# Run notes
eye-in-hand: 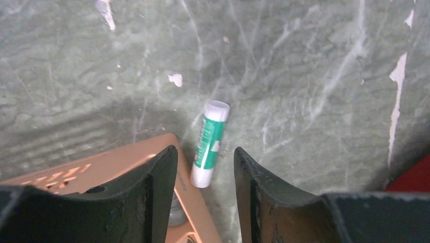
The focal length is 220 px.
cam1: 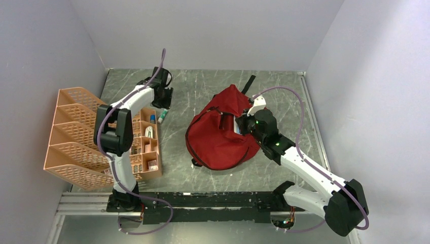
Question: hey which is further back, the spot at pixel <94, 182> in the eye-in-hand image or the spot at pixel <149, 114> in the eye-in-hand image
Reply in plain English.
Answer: The spot at pixel <149, 114> in the eye-in-hand image is the farther one.

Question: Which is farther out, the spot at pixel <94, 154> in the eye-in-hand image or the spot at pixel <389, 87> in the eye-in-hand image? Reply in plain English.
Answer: The spot at pixel <94, 154> in the eye-in-hand image is farther.

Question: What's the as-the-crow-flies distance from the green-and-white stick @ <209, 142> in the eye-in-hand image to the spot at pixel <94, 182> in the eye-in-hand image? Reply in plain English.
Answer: Around 4 in, point to point.

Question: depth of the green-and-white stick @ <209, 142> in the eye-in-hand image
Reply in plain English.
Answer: I'd say 7 in.

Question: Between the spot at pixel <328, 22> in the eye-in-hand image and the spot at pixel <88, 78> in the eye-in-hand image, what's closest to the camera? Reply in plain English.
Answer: Closer: the spot at pixel <328, 22> in the eye-in-hand image

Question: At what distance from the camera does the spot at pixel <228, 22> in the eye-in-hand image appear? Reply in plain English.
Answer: The spot at pixel <228, 22> in the eye-in-hand image sits about 7 in away.

